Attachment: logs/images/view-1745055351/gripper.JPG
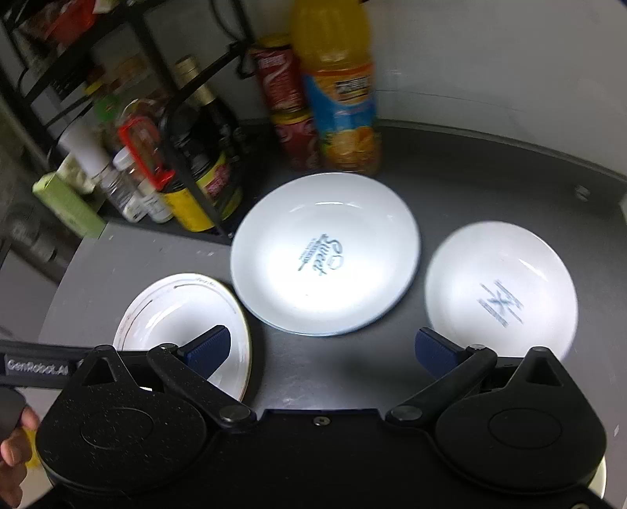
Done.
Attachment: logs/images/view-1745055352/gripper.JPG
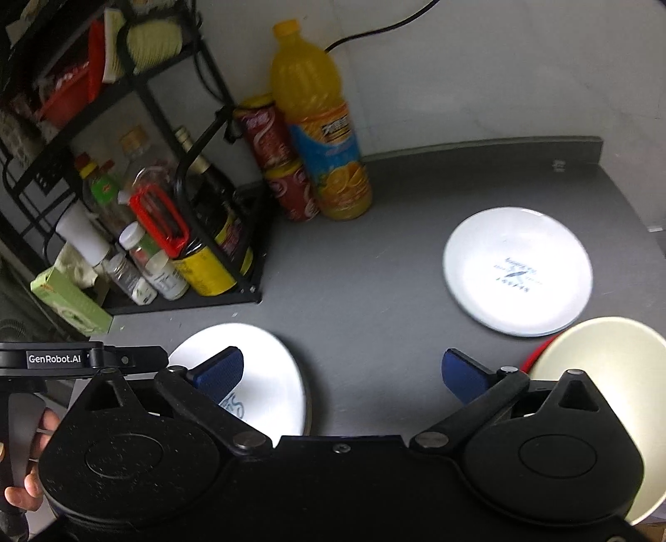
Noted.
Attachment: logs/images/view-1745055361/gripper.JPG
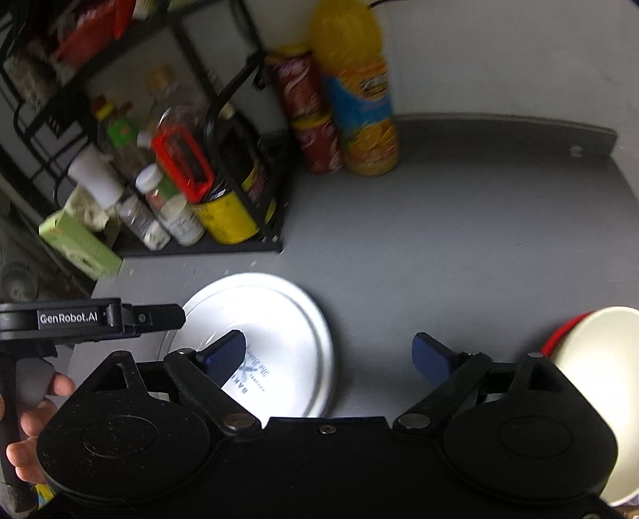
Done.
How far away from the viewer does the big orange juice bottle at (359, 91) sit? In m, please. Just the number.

0.288

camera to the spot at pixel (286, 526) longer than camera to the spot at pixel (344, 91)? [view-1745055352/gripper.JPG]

no

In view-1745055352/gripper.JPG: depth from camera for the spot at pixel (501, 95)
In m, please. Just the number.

0.334

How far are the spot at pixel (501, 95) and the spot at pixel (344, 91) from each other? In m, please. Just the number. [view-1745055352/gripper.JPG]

0.222

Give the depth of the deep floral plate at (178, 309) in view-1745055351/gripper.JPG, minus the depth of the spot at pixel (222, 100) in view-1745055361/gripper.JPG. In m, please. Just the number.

0.078

